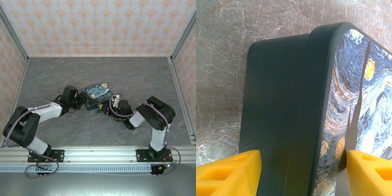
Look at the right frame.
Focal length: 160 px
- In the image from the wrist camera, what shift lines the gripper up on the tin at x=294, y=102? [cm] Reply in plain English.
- Move 0.4 centimetres left and 3.6 centimetres up.
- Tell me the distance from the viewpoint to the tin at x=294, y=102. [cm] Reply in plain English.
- About 7.8 centimetres.
